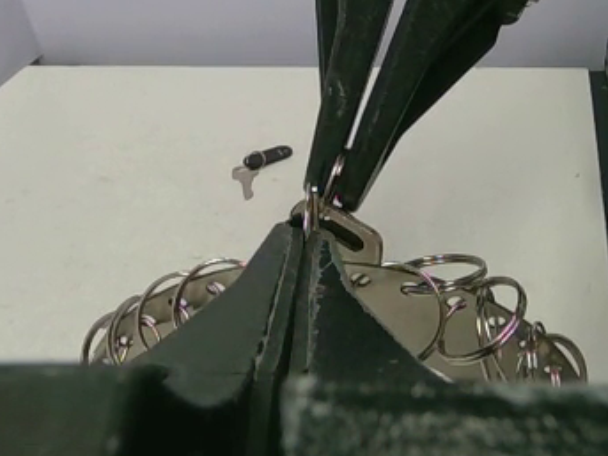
Q: What distance is the spot at (245, 320) from the camera at in metres? Number only.
A: 0.095
Q: distance from camera to the spot at (263, 343) in metres? Number only.
A: 0.088
Q: What distance separates the spot at (474, 107) from the spot at (135, 117) in metres? Number only.
A: 0.362
Q: ok so the spot at (229, 196) and the spot at (135, 117), which one is further away from the camera in this shot
A: spot at (135, 117)
Q: How much distance separates the camera from the spot at (474, 107) in metres? Number only.
A: 0.684
Q: Estimate the distance from the camera to the spot at (557, 70). In metres, please. Number only.
A: 0.721
Q: How far is the spot at (523, 208) from me, looking through this camera in metres? Number only.
A: 0.558
